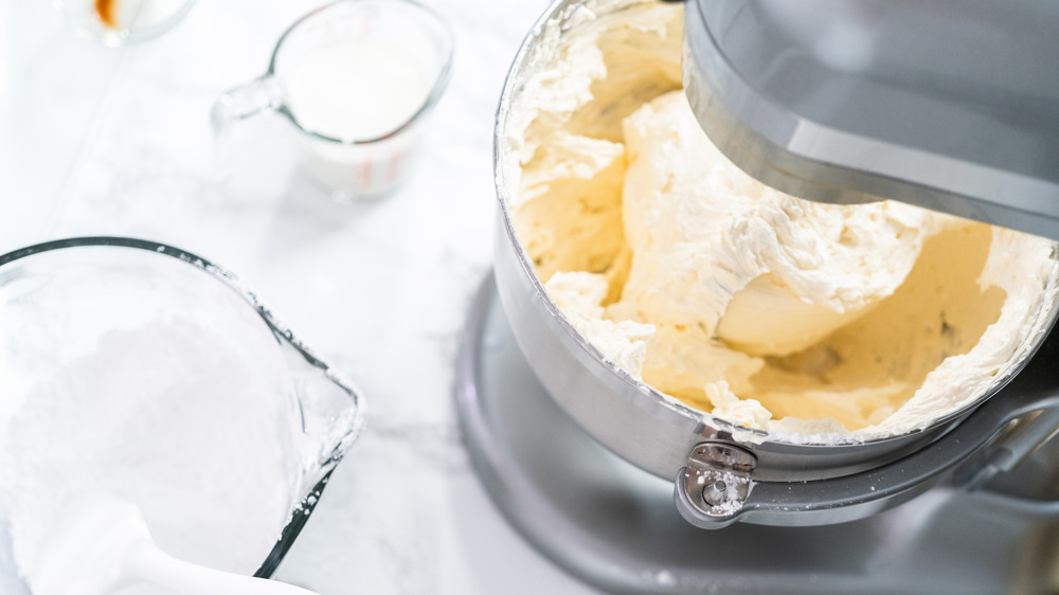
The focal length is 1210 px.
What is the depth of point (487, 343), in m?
0.742
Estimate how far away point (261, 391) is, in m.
0.685
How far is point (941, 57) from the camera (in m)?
0.470
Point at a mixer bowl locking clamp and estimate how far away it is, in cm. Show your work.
Pixel: (714, 483)
Endpoints: (689, 521), (738, 447)
Span in the image = sqrt((738 - 689)^2 + (521 - 447)^2) = 89 px
Physical span: about 4.2 cm
Depth = focal length * physical span / span in the image = 1210 * 4.2 / 89 = 57.1 cm
